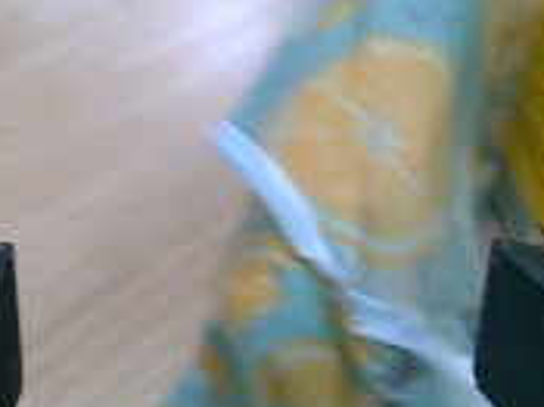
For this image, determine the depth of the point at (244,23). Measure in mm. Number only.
308
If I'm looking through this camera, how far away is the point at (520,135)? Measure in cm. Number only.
20.3
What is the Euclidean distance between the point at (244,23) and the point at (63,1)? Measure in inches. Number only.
3.8
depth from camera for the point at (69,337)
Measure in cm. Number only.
21.0
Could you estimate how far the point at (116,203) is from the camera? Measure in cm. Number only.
24.5
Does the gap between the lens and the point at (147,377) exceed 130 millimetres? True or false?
true
